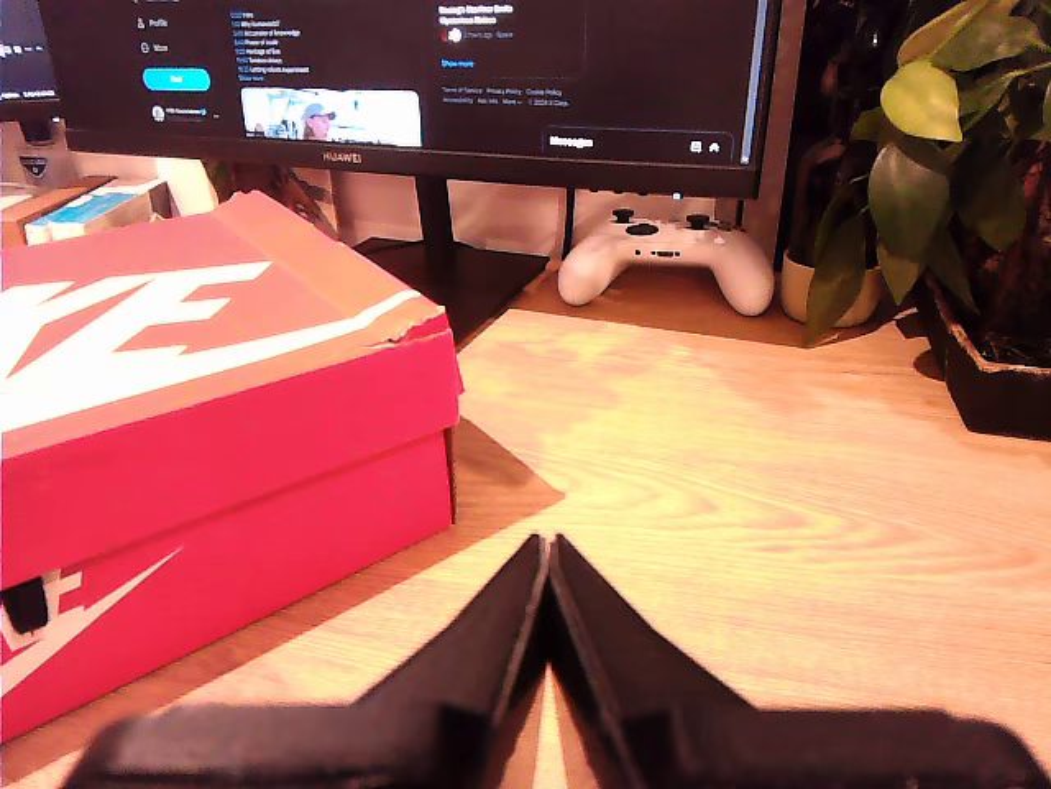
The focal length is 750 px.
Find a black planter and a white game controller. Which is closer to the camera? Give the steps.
Black planter: pixel (1002, 398), depth ≈ 38.7 cm
White game controller: pixel (626, 242), depth ≈ 57.1 cm
Comparison: 38.7 < 57.1
Closer: black planter
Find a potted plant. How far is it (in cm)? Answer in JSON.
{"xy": [950, 209], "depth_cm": 39.0}
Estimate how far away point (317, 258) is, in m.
0.347
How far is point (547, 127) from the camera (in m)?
0.447
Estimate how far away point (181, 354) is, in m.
0.274
